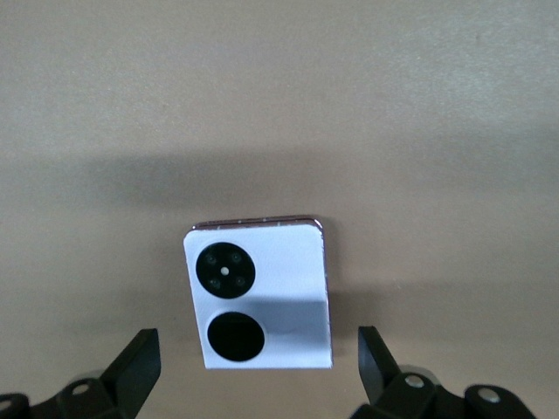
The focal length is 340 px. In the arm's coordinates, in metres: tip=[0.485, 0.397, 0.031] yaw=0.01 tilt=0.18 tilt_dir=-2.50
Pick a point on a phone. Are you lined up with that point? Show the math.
Phone: pixel (262, 298)
Where the gripper would land: (266, 314)
Error right in the image ≈ -0.002 m
Error up in the image ≈ 0.009 m
Image right, in the arm's axes = (cos(yaw), sin(yaw)) = (cos(0.01), sin(0.01)) = (1.000, 0.010)
Image up, in the arm's axes = (-sin(yaw), cos(yaw)) = (-0.010, 1.000)
Move = error right * image right + error up * image up = -0.002 * (1.000, 0.010) + 0.009 * (-0.010, 1.000) = (-0.002, 0.009) m
Target = tip + move = (0.485, 0.397) + (-0.002, 0.009) = (0.483, 0.406) m
Length of the move = sqrt((-0.002)^2 + 0.009^2) = 0.009 m
Lined up (within 0.02 m)? 0.009 < 0.02, so yes
